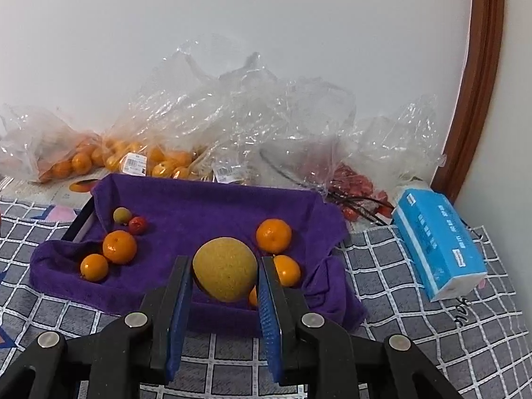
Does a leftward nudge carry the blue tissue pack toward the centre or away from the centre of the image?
toward the centre
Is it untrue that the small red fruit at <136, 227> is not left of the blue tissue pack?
yes
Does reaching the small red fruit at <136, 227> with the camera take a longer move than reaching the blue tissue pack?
yes
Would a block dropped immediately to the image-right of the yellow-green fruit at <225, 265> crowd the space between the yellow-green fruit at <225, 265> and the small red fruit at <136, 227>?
no
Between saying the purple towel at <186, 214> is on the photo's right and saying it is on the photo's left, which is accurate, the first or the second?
the second
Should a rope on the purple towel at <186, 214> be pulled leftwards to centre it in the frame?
no
